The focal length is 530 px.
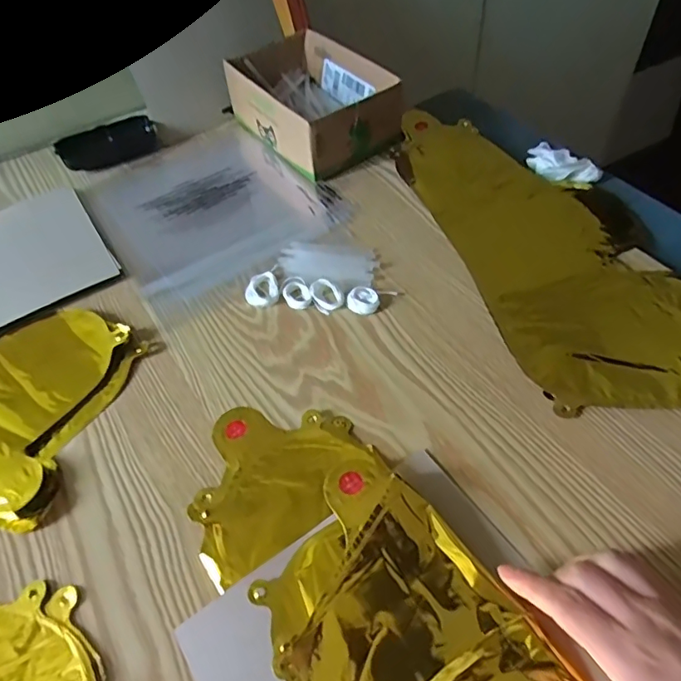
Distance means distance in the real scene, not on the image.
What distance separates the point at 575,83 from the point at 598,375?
1.372 meters

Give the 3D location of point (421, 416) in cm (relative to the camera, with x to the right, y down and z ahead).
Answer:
(6.0, 5.7, 39.8)

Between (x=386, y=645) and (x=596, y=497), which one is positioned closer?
(x=386, y=645)

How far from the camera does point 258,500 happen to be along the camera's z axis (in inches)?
14.31

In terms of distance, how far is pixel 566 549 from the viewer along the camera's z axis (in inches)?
13.09

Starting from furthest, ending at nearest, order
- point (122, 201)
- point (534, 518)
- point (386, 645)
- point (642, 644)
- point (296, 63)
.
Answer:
1. point (296, 63)
2. point (122, 201)
3. point (534, 518)
4. point (386, 645)
5. point (642, 644)

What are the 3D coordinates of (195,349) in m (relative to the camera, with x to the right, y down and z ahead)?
(-0.123, 0.007, 0.454)

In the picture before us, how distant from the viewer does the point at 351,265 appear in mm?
493

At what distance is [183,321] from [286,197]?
194mm

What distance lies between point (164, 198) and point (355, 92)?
10.17 inches

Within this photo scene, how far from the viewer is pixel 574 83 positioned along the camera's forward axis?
1.477 m

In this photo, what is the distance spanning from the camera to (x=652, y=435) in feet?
1.233

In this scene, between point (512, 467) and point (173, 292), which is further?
point (173, 292)

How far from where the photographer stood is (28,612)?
32.8 centimetres

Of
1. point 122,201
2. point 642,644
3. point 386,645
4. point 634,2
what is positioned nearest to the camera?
point 642,644

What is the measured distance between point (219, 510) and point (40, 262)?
33.4 cm

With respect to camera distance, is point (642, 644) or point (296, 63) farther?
point (296, 63)

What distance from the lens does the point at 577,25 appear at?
1.305 meters

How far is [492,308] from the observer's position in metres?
0.460

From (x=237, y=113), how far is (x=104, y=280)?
29.3cm

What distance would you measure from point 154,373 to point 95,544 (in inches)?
5.41

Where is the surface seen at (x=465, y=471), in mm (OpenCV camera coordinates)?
(86, 90, 367)

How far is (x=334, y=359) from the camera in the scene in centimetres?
43.5
